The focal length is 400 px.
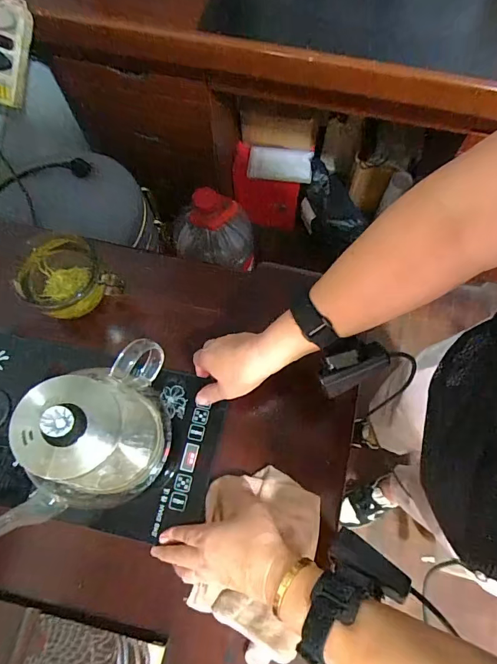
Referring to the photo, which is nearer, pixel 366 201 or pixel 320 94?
pixel 320 94

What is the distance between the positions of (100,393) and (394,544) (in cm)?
103.2

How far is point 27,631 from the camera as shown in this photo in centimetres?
42.6

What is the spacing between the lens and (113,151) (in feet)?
3.956

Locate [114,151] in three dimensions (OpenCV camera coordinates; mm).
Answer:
(-395, -531, 1205)

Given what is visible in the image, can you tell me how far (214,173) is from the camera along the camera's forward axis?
1.265 m

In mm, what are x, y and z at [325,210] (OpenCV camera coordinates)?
(238, -371, 1243)

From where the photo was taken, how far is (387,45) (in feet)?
3.339

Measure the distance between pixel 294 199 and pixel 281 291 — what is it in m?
0.785

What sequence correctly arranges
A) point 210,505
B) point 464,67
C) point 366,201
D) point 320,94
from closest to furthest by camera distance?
1. point 210,505
2. point 320,94
3. point 464,67
4. point 366,201

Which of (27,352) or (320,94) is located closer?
(27,352)

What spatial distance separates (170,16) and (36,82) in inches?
15.95

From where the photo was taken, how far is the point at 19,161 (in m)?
0.942

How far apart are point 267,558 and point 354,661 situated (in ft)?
0.327

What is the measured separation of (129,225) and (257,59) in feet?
1.265

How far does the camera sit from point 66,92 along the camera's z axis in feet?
3.362

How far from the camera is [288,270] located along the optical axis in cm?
58.7

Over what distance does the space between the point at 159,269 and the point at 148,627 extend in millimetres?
442

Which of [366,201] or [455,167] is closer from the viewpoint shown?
[455,167]

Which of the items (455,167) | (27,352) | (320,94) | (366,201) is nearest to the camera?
(455,167)

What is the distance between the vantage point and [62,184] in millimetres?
773

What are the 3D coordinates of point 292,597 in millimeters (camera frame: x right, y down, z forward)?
(35, 213, 322)

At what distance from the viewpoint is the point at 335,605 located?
11.90 inches
